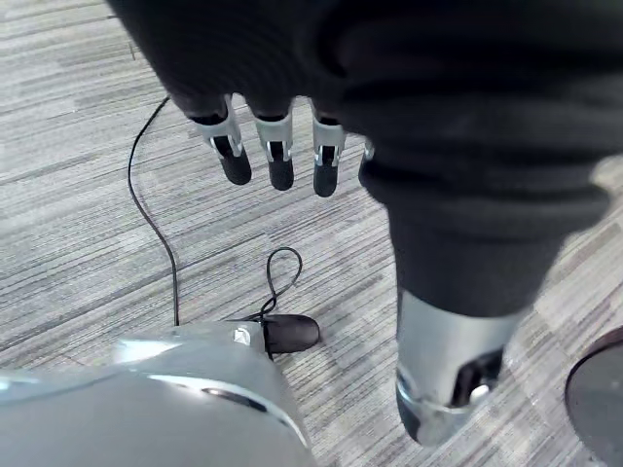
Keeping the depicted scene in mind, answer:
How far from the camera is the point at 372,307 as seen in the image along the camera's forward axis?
586mm

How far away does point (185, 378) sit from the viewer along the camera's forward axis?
0.517ft

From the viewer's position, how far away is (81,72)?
0.61 m

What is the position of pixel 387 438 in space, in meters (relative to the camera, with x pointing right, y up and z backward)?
(0.124, -0.348, -0.522)

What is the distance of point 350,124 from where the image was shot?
0.212 feet

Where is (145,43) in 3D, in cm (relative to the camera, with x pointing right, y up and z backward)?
(-3.8, 4.4, -6.5)

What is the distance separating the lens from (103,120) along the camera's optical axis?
1.943 ft

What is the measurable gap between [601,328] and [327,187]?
857 millimetres

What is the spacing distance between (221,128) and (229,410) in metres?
0.14

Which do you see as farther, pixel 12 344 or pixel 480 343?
pixel 12 344

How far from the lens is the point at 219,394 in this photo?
0.16m

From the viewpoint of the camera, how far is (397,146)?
6.0cm

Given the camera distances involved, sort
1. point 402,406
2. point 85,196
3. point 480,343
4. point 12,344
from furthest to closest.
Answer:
point 85,196, point 12,344, point 402,406, point 480,343

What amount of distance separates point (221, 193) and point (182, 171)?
88 millimetres

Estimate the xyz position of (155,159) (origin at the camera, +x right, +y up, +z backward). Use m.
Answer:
(-0.326, 0.168, -0.590)

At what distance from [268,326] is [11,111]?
0.65m

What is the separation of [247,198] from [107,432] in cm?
51.9

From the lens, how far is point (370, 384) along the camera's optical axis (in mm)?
542

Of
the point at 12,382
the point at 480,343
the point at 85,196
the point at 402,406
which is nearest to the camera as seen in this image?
the point at 480,343

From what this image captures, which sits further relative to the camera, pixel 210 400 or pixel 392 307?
pixel 392 307

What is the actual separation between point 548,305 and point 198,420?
0.80 meters

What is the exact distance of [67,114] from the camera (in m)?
0.58
